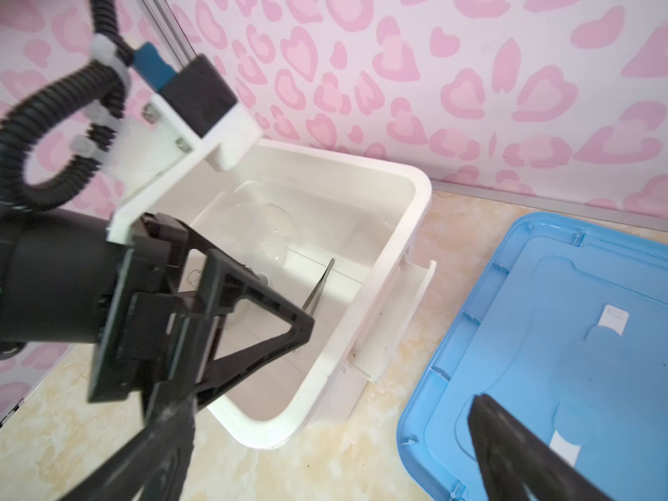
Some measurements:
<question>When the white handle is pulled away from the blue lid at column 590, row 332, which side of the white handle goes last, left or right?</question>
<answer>right</answer>
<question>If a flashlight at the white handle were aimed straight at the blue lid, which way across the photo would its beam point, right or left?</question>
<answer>right</answer>
